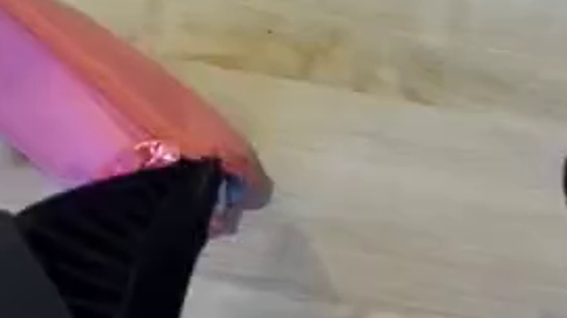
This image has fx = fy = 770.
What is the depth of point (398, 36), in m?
0.527
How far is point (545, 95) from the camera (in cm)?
51.6
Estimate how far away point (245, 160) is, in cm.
43.0
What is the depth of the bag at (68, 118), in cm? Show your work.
Real size: about 8.7 cm
Opposite edges: (38, 166), (121, 38)
Size in the image = sqrt((121 - 38)^2 + (166 - 38)^2) = 153 px
Depth = focal length * real size / size in the image = 770 * 8.7 / 153 = 43.8 cm
